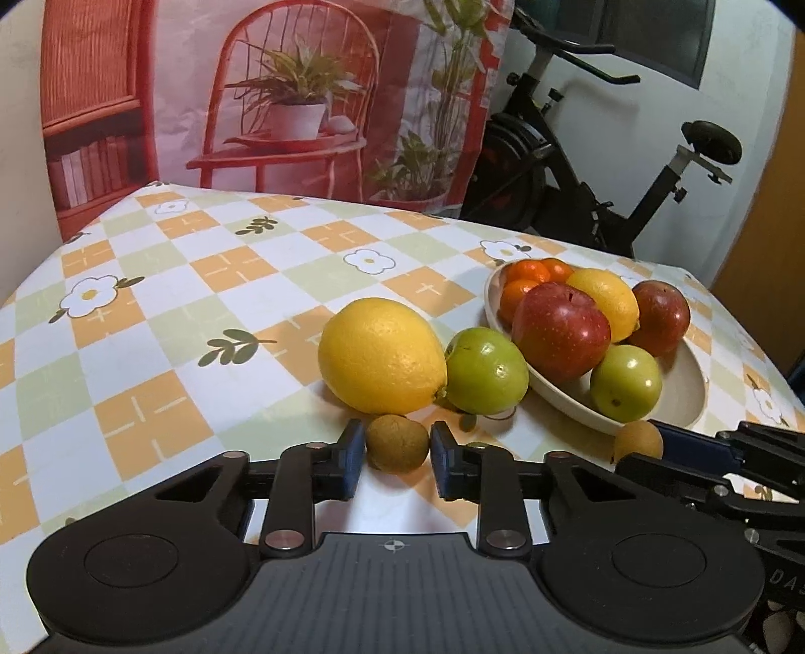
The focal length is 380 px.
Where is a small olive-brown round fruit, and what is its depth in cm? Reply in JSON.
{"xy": [398, 442], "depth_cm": 14.9}
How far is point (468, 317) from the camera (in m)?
0.276
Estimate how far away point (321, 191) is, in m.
0.864
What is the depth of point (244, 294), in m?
0.253
